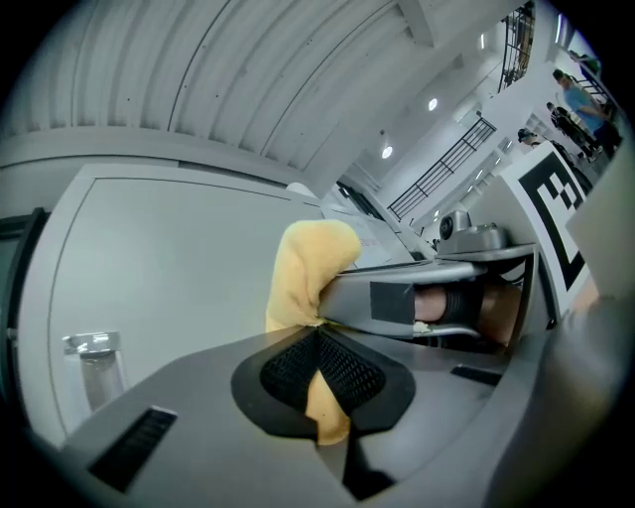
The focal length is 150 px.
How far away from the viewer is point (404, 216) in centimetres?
589.3

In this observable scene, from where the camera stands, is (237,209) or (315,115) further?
(315,115)

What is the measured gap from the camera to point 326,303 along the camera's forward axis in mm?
87

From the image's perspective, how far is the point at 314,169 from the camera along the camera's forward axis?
144.0 centimetres

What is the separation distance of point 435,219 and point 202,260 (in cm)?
748.7

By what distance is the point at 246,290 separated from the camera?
116 millimetres

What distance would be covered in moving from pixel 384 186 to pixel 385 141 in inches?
80.17

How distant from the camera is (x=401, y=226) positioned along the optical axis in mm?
1512

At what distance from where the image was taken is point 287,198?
0.804ft

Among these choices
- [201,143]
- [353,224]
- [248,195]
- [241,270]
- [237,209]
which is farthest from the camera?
[201,143]

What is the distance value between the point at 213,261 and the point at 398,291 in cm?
13.4

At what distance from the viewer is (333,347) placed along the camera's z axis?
0.265 ft

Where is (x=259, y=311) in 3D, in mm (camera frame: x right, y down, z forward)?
(-46, 48, 112)

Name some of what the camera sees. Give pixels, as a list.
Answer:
- cloth (310, 274)

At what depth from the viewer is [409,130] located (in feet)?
13.488

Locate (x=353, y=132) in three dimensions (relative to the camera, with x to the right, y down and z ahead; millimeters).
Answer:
(333, -1081, 1127)

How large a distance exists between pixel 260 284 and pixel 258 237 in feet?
0.183

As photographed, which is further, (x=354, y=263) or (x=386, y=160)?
(x=386, y=160)
